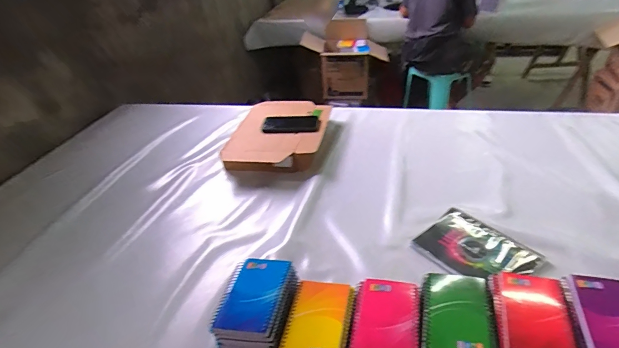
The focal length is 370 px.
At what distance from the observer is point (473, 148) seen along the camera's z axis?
101.5 cm

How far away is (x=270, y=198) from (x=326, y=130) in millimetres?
296

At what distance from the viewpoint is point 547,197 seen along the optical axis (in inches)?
32.31

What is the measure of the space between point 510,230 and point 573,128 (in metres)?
0.527

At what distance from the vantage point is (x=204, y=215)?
0.918 metres

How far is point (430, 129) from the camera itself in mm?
1128

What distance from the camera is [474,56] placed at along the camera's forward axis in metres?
1.919

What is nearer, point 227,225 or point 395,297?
point 395,297

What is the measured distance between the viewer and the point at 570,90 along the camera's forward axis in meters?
2.220

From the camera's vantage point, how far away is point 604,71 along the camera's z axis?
6.423ft

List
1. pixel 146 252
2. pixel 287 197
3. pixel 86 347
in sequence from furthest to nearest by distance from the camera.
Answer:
pixel 287 197
pixel 146 252
pixel 86 347

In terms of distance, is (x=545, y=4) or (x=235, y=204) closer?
(x=235, y=204)

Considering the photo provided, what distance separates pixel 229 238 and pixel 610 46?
2070mm

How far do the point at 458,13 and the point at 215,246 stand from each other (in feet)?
5.460

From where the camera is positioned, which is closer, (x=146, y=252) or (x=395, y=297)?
(x=395, y=297)

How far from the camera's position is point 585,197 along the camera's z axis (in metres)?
0.818

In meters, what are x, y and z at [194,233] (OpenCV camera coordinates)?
(-0.268, 0.141, 0.873)

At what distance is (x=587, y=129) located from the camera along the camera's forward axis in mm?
1030

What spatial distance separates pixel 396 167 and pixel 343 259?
354mm

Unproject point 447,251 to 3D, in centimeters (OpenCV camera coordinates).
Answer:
(28.4, 16.0, 72.7)

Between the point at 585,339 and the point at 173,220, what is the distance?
2.764 feet

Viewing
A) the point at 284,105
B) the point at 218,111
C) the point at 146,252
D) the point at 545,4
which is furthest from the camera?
the point at 545,4

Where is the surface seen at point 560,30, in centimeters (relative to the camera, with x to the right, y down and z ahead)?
(146.2, -83.0, 210.1)
